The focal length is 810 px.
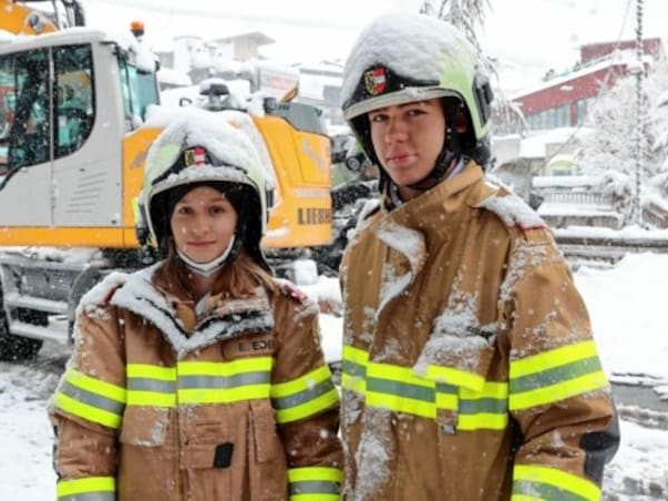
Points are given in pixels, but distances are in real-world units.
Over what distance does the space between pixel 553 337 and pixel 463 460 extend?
39 cm

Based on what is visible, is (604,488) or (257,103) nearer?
(604,488)

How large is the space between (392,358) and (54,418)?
3.26ft

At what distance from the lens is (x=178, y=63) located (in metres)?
43.4

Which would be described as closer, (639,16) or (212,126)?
(212,126)

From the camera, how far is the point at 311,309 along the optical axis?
8.71ft

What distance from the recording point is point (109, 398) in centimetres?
233

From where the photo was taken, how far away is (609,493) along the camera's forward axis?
16.2 ft

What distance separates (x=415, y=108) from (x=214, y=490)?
1226mm

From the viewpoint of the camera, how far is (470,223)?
82.3 inches

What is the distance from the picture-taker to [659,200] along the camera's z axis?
19.2 meters

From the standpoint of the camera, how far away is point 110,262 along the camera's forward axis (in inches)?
306

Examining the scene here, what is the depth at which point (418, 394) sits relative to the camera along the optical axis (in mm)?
2104

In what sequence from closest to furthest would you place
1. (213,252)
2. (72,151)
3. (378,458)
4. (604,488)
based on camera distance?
(378,458) < (213,252) < (604,488) < (72,151)

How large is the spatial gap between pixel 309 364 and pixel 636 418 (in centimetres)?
499

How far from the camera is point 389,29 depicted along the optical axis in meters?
2.23

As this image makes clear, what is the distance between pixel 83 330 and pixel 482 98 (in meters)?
1.33

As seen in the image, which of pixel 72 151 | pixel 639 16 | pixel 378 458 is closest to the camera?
pixel 378 458

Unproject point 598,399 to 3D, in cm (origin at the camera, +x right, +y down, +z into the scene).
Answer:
(59, 33, 182)

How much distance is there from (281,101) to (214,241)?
276 inches

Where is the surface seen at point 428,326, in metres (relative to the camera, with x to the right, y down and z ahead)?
(0.25, 0.20, 2.13)

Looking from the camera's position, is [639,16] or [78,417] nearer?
[78,417]

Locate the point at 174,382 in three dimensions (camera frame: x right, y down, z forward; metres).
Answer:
(-0.47, 0.39, 2.38)
